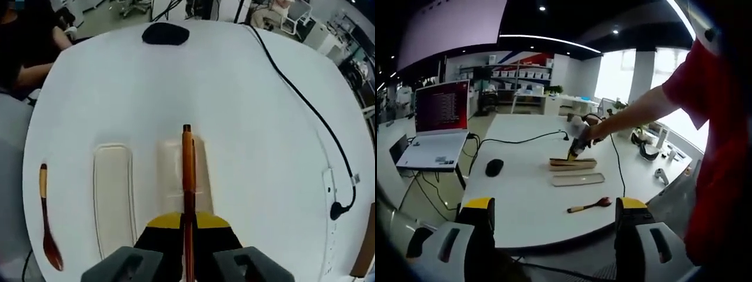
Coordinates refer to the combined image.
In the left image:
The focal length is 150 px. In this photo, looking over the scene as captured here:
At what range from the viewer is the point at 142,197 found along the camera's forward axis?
15.8 cm

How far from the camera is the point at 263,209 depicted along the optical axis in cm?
16.0

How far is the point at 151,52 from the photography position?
24.5 cm

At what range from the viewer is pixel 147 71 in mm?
225

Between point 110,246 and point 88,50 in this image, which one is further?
point 88,50

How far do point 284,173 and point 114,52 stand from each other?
0.38 meters

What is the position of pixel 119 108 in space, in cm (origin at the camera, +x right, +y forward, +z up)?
(-9.9, 19.7, 4.8)

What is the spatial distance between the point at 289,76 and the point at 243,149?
238 millimetres

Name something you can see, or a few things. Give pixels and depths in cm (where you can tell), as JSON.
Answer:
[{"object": "dark red spoon", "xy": [47, 225]}, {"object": "seated person", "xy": [17, 53]}, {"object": "pale open cutlery case", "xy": [167, 167], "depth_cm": 16.9}, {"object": "mouse", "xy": [165, 33], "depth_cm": 24.5}]

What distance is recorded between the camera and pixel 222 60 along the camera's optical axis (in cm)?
24.7

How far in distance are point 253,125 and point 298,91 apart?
0.15 metres

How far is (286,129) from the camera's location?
0.670ft

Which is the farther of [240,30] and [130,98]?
[240,30]

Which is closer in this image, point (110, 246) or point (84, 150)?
point (110, 246)

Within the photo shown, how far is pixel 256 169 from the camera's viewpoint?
178mm

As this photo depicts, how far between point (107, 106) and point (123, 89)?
0.124ft

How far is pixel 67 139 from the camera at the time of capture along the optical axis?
0.17 metres

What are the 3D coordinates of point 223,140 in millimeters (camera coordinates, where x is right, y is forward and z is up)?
(48, 189, 1)
